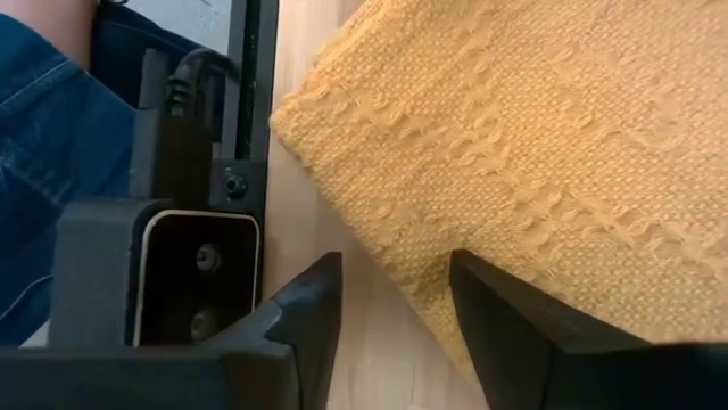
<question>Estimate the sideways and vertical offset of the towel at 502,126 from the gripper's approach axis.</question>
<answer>Right: 29 millimeters and up: 40 millimeters</answer>
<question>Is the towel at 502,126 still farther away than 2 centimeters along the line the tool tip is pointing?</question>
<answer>No</answer>
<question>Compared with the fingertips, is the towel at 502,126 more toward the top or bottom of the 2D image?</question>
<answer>Top</answer>
